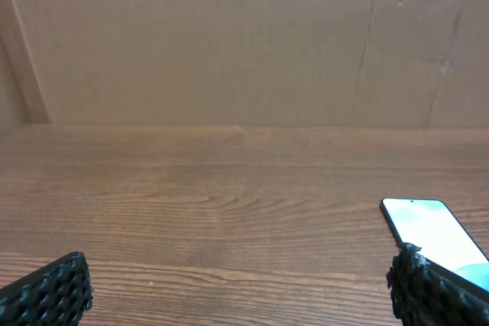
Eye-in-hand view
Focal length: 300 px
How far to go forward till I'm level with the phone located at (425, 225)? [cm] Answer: approximately 19.3 centimetres
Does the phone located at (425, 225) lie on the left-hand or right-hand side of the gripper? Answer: right
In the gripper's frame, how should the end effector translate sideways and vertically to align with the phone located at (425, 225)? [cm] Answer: right: 21.7 centimetres; down: 13.4 centimetres
